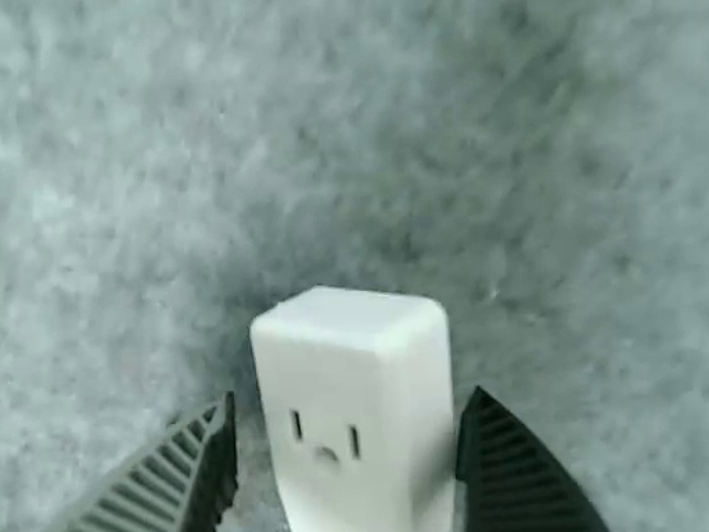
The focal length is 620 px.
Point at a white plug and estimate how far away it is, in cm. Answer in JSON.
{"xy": [353, 363], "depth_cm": 9.3}
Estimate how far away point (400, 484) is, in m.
0.099
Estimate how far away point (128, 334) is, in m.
0.121
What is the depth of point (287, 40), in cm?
11.0
